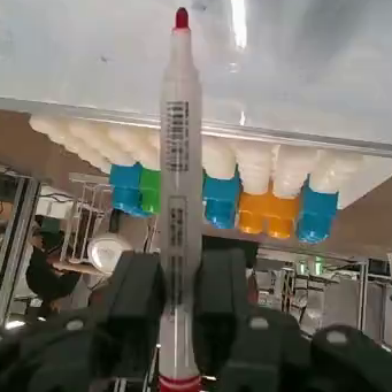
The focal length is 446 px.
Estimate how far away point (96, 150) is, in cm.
40.1
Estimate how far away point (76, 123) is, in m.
0.324
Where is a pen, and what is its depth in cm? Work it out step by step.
Position in the image: (174, 185)
Edges: (161, 205), (201, 205)
Size in the image = 201 − 161 = 40 px
Real size ≈ 1.1 cm
Distance from the camera = focal length × real size ÷ size in the image = 446 × 1.1 ÷ 40 = 12.3 cm
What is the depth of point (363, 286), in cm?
287.1
